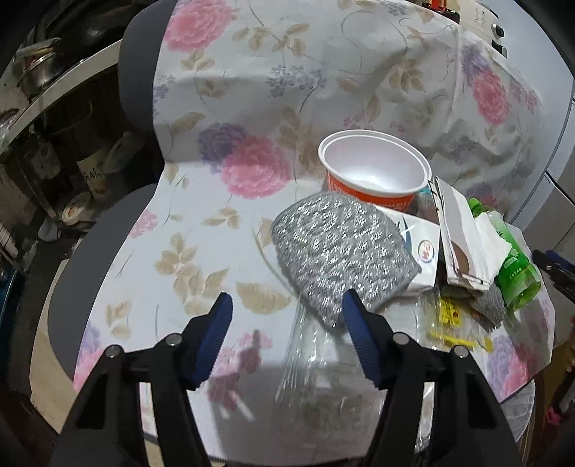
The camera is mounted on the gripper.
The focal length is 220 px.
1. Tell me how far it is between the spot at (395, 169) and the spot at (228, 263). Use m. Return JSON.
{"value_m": 0.262}
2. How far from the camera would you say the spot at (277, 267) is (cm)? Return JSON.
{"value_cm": 22.8}
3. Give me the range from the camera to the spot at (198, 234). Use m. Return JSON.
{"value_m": 0.261}
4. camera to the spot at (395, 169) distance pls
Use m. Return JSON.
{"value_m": 0.284}
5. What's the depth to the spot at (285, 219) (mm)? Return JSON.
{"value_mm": 176}
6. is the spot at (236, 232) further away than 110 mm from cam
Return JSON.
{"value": true}
